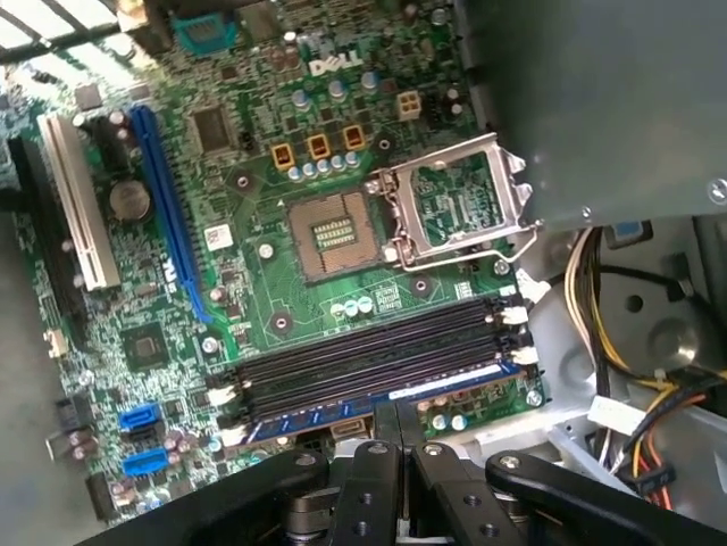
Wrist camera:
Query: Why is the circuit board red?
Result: It's green, not red.
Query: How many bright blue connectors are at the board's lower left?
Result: There are two bright blue connectors there.
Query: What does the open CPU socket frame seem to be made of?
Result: Silvery metal
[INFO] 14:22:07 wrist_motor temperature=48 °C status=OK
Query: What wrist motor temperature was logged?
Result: The logged wrist motor temperature was 48 °C.
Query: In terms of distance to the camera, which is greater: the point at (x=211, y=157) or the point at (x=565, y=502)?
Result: the point at (x=211, y=157)
